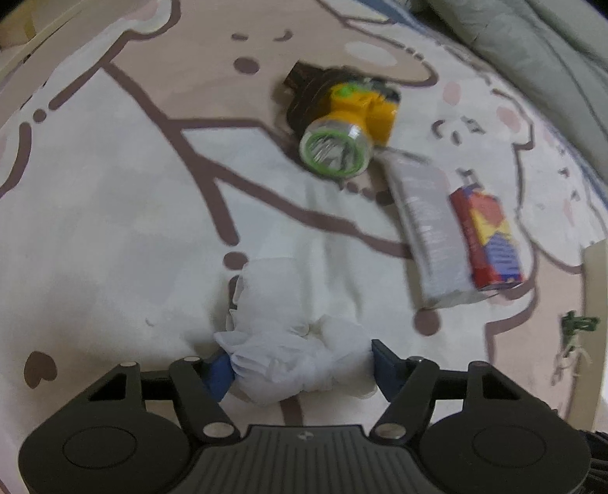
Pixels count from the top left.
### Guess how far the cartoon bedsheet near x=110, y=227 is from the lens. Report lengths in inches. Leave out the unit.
5.9

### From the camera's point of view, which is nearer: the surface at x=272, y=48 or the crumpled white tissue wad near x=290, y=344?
crumpled white tissue wad near x=290, y=344

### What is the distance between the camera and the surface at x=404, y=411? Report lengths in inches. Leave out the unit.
2.5

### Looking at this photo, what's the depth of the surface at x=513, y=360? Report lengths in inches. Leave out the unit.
7.9

